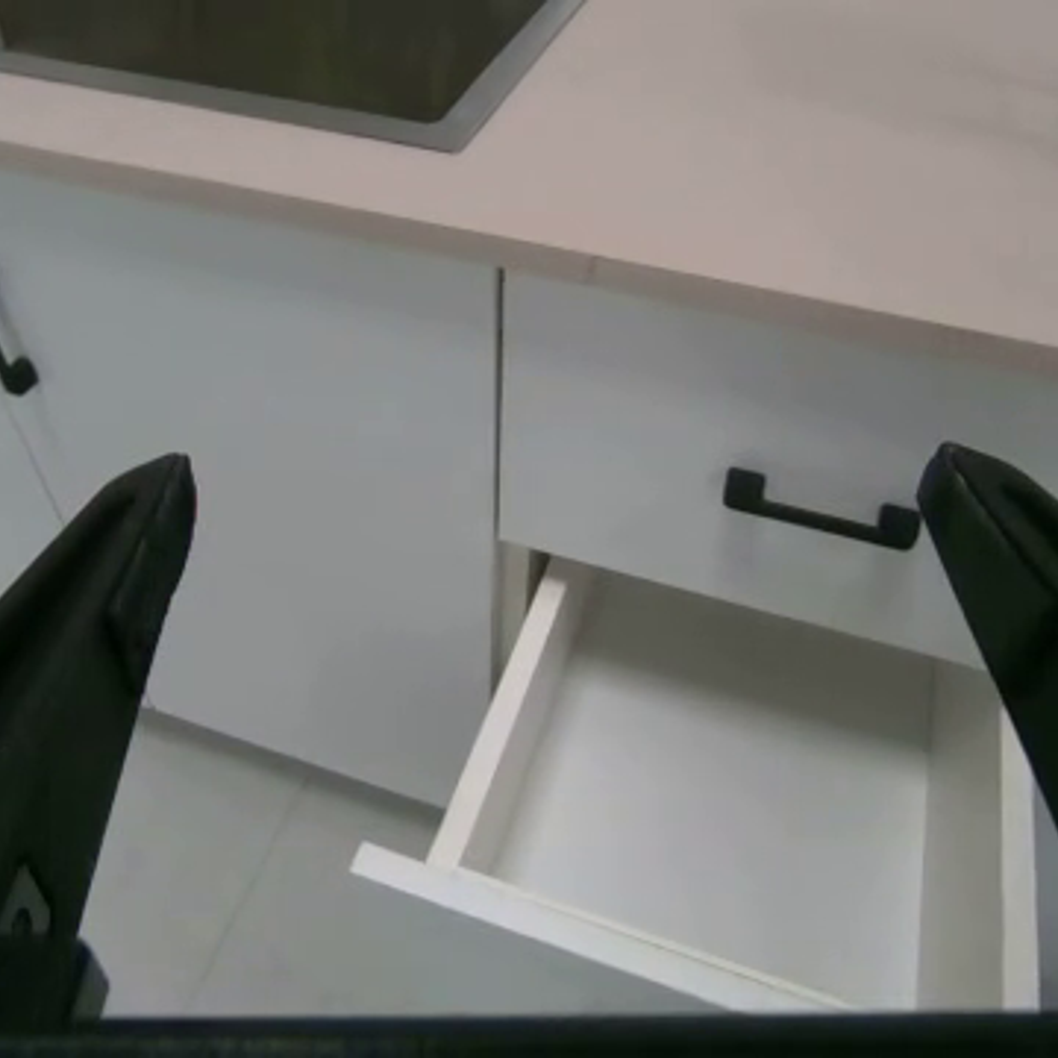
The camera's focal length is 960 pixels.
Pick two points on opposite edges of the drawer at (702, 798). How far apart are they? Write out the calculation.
Actual span ≈ 32.5 cm
Edge pixels: (480, 738), (1033, 888)
Span in the image = sqrt((1033 - 480)^2 + (888 - 738)^2) = 573 px
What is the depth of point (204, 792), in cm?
102.9
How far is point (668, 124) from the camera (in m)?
0.541
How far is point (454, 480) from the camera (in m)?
0.605
